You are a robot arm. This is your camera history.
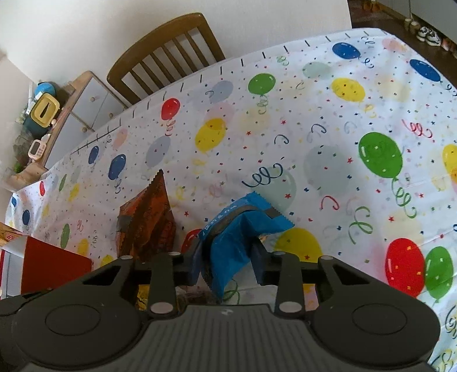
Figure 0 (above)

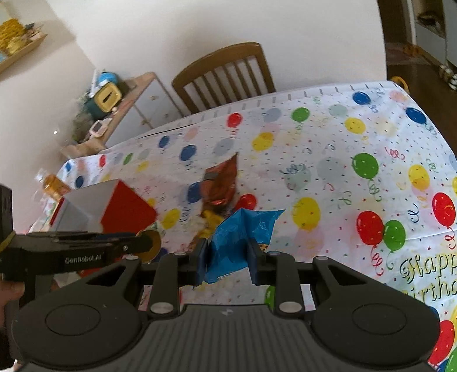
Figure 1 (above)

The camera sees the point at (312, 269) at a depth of 83 millimeters.
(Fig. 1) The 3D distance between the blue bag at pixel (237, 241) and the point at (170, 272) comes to 59 millimeters.
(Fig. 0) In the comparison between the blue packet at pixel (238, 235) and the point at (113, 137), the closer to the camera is the blue packet at pixel (238, 235).
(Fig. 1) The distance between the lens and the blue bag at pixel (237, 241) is 127 millimeters.
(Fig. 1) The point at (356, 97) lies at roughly 368 millimeters from the camera.
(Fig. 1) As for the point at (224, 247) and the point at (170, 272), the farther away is the point at (224, 247).
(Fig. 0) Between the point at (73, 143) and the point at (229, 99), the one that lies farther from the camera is the point at (73, 143).
